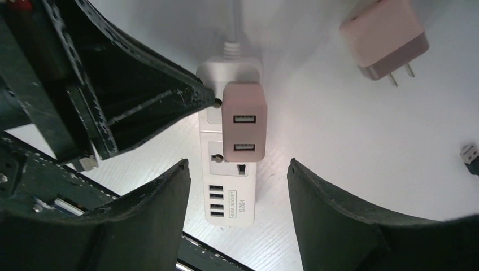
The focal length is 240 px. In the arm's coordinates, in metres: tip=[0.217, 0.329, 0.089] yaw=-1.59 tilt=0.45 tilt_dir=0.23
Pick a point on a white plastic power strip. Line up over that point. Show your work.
White plastic power strip: at (228, 177)
Going straight down, the gripper lands at: (239, 160)
Error right in the image ~ -0.015 m
Error up in the image ~ -0.048 m
Image right, in the arm's axes = (cos(yaw), sin(yaw)) = (cos(-1.59), sin(-1.59)) = (-0.019, -1.000)
Image up, in the arm's axes = (-sin(yaw), cos(yaw)) = (1.000, -0.019)
Move = error right * image right + error up * image up = -0.015 * (-0.019, -1.000) + (-0.048) * (1.000, -0.019) = (-0.048, 0.016) m
Goal = tip + move = (0.217, 0.329) + (-0.048, 0.016) = (0.169, 0.345) m
Length of the move = sqrt((-0.048)**2 + 0.016**2) = 0.051 m
Already lined up (within 0.02 m)? 0.051 >= 0.02, so no
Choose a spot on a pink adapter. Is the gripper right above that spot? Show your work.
Pink adapter: at (383, 34)
Going straight down, the gripper lands at: (239, 160)
Error right in the image ~ 0.090 m
Error up in the image ~ 0.072 m
Image right, in the arm's axes = (cos(yaw), sin(yaw)) = (cos(-1.59), sin(-1.59)) = (-0.019, -1.000)
Image up, in the arm's axes = (-sin(yaw), cos(yaw)) = (1.000, -0.019)
Move = error right * image right + error up * image up = 0.090 * (-0.019, -1.000) + 0.072 * (1.000, -0.019) = (0.070, -0.091) m
Goal = tip + move = (0.217, 0.329) + (0.070, -0.091) = (0.287, 0.238) m
Length of the move = sqrt(0.070**2 + (-0.091)**2) = 0.115 m
Lined up (within 0.02 m)? 0.115 >= 0.02, so no
